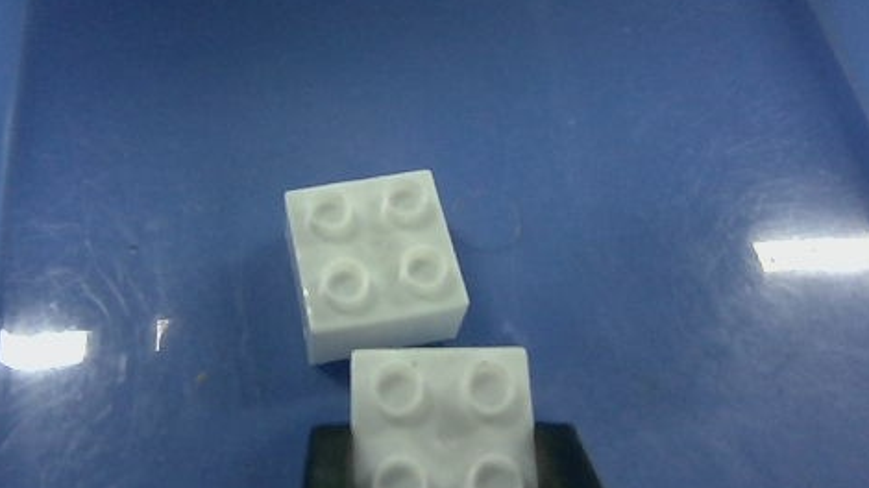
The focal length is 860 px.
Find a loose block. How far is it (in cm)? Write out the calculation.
Pixel: (372, 267)
Edges: (298, 278), (454, 250)
Apparent size = sqrt((454 - 298)^2 + (278 - 250)^2) = 158 px
Actual size: about 3.2 cm
Depth = focal length * actual size / apparent size = 860 * 3.2 / 158 = 17.4 cm
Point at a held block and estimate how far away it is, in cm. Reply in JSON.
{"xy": [444, 444], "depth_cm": 14.5}
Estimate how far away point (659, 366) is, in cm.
18.5
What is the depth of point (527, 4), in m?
0.24
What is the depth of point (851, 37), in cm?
23.5
